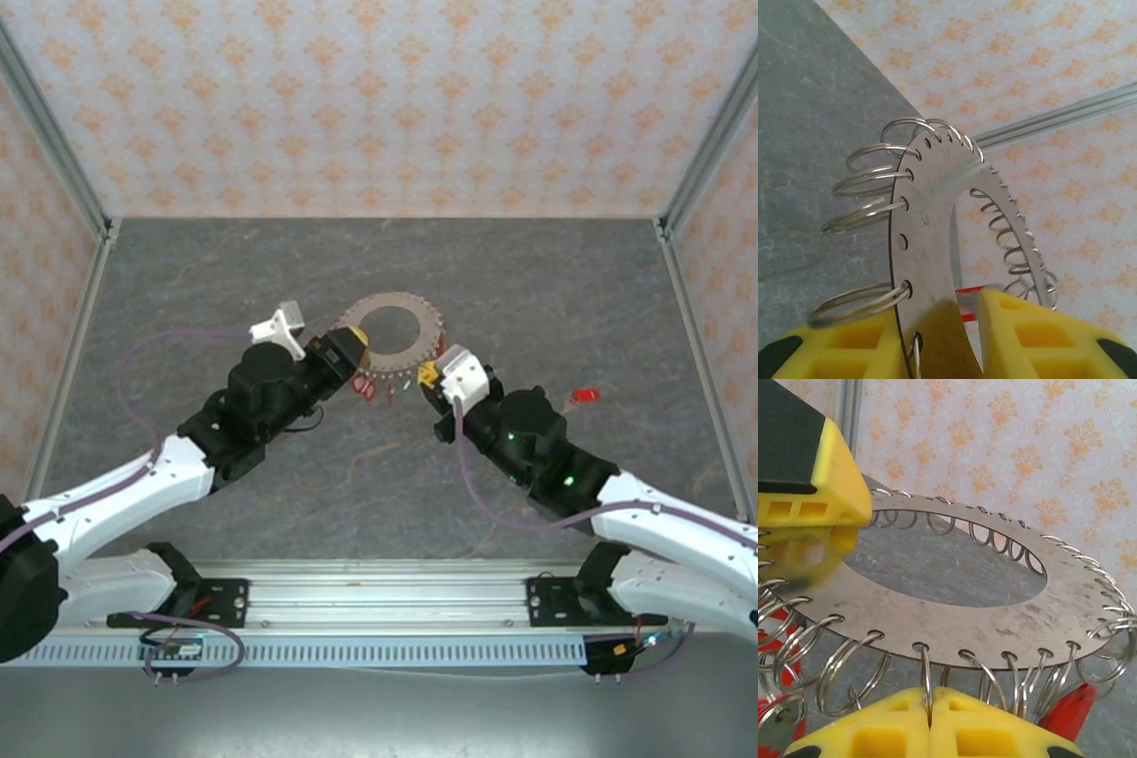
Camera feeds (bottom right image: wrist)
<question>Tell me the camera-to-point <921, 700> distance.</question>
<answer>8.3 cm</answer>
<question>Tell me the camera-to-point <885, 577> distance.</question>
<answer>53.2 cm</answer>
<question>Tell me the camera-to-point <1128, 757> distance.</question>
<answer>38.0 cm</answer>
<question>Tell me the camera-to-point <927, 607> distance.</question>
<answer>10.3 cm</answer>
